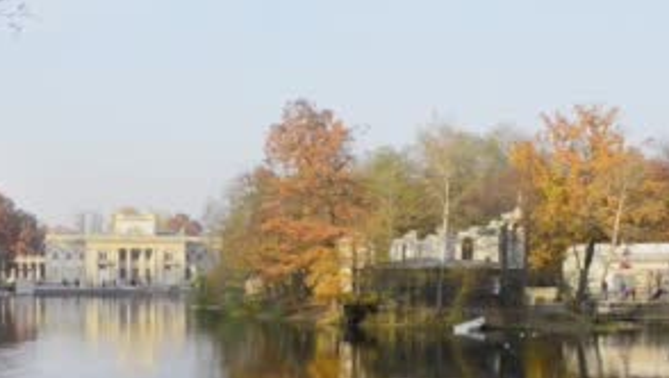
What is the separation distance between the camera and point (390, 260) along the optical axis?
4116 cm

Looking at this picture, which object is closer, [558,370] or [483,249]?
[558,370]

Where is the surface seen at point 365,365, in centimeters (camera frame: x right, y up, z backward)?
(71, -408, -2608)

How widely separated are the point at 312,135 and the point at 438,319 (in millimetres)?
8234

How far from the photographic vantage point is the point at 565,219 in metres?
40.7

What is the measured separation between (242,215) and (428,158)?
9.10m

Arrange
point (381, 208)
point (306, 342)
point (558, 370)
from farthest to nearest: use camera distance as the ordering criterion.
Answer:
1. point (381, 208)
2. point (306, 342)
3. point (558, 370)

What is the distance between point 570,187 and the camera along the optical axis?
1602 inches

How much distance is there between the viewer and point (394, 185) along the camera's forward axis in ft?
135

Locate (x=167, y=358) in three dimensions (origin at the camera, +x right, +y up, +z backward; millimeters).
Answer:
(-4373, -4434, -29264)

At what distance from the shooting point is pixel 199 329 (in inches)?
1649

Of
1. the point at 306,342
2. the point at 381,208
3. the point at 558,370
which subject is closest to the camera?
the point at 558,370

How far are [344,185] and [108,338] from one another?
33.8 feet

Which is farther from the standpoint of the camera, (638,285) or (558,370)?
(638,285)

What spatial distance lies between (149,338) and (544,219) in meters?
14.6

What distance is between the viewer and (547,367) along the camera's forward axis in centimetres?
2507

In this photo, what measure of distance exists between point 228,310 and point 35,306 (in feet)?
57.4

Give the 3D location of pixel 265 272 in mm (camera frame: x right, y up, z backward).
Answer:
(-2717, -3251, -44069)

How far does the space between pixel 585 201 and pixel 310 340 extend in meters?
12.3

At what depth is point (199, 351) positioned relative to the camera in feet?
102

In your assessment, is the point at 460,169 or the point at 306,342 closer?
the point at 306,342

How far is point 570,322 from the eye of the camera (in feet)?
122

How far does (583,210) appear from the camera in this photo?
4045cm
